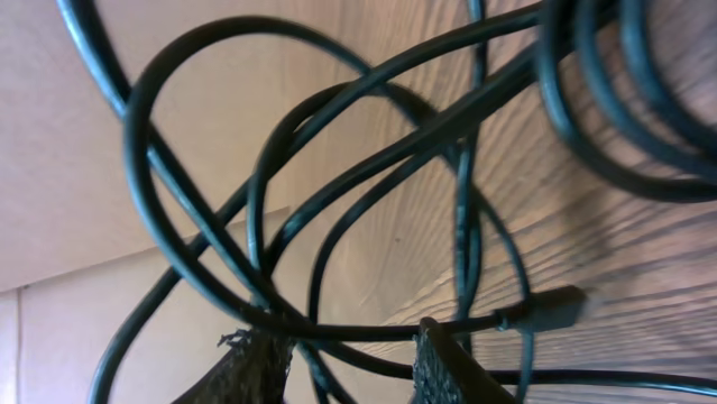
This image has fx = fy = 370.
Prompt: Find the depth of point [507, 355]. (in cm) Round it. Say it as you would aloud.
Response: Twenty-four centimetres.

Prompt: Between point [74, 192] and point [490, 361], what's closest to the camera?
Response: Point [490, 361].

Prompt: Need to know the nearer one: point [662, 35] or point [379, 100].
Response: Point [662, 35].

